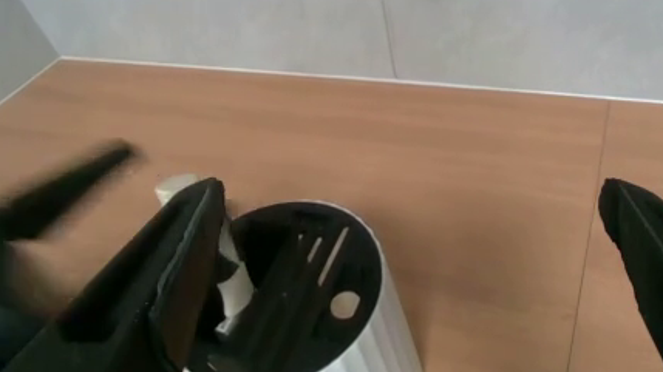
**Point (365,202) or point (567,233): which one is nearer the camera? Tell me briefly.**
Point (567,233), it seems.

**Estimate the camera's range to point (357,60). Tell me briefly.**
80.2 cm or so.

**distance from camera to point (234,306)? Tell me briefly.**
Approximately 33.3 cm.

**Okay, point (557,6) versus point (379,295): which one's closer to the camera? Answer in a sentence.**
Point (379,295) is the nearer one.

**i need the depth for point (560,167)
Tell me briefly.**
Roughly 62.7 cm from the viewpoint.

